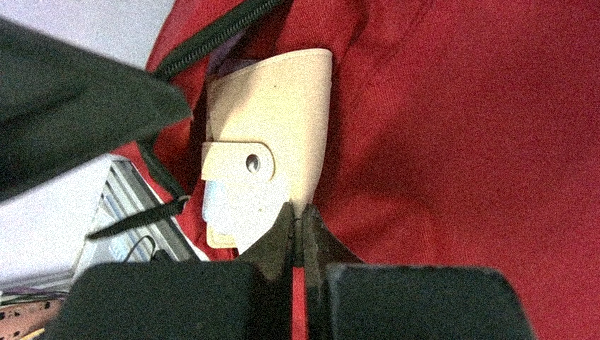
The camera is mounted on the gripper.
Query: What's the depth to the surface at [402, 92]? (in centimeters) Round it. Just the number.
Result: 15
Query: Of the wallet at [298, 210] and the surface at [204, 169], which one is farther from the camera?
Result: surface at [204, 169]
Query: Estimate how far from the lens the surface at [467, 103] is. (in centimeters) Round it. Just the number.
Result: 14
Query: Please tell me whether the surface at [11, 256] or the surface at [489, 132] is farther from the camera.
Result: surface at [11, 256]
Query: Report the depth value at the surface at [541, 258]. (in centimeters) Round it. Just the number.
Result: 14
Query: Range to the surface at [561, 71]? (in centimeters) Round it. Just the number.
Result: 13
